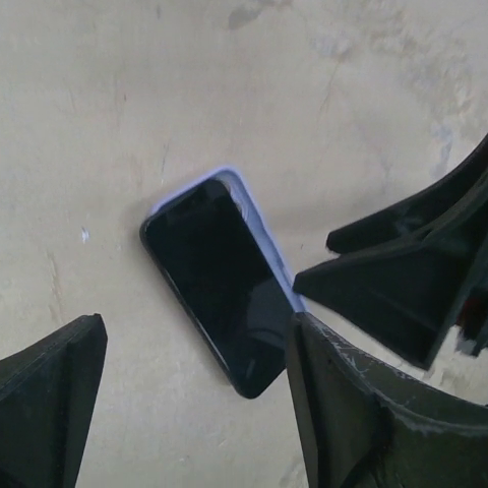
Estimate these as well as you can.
**Question:** How far is the phone @ [204, 236] from the end of the gripper fingers? A rough figure will do.
**Answer:** 15 cm

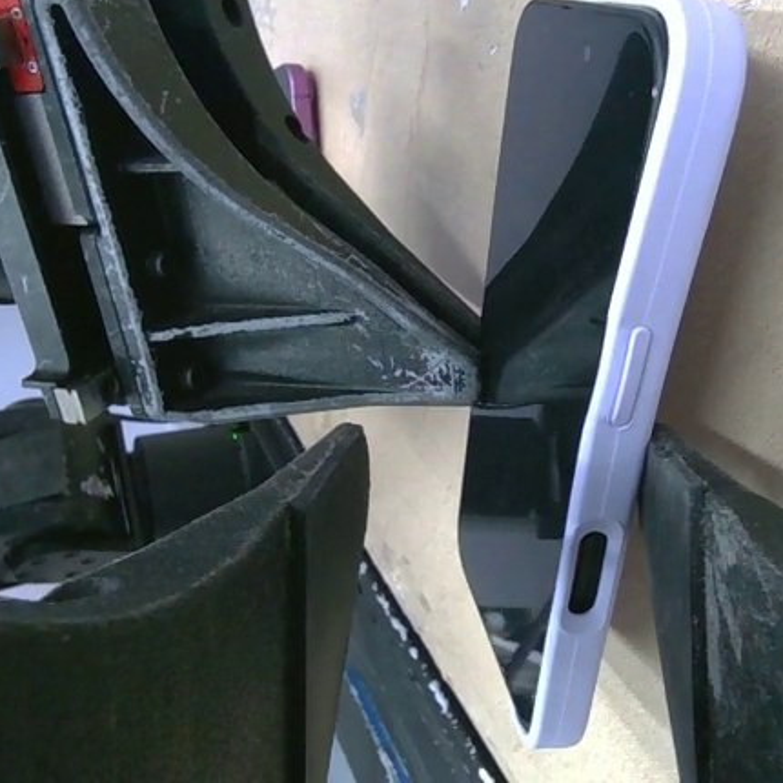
**Question:** How far is the phone @ [627, 55] from the end of the gripper fingers? A rough figure will do.
**Answer:** 7 cm

